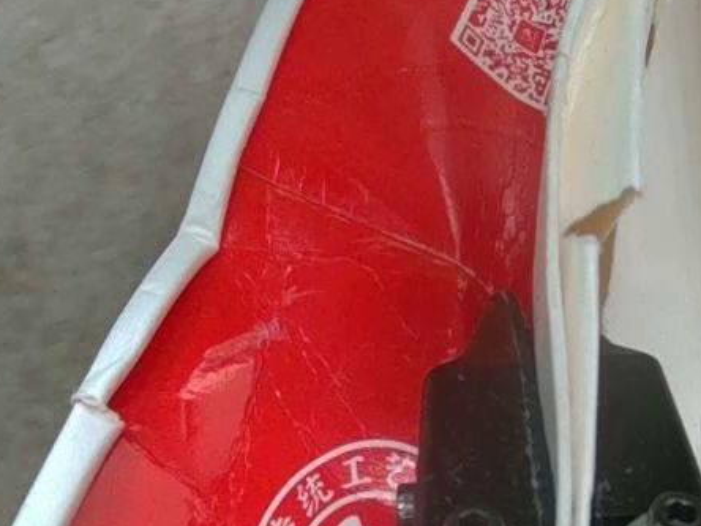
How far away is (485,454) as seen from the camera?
103 millimetres

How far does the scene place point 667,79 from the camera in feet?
0.449

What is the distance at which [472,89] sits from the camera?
151 millimetres

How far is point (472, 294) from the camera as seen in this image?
142 mm

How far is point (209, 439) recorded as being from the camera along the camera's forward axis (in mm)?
140

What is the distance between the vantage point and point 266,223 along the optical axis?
0.156m

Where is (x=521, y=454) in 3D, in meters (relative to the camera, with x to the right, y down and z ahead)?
(0.024, 0.020, 0.103)

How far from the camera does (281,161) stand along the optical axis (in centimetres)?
15.8

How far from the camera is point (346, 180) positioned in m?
0.155

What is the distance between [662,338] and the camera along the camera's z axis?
0.138 metres

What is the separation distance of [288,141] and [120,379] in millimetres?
47

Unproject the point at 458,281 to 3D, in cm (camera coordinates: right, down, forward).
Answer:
(2.1, 0.3, 14.4)

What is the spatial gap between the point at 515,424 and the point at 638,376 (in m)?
0.020

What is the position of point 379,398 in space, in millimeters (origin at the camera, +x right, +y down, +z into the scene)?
(5, 18, 137)

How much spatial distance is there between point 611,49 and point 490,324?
0.039m

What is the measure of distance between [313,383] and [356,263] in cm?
2.0
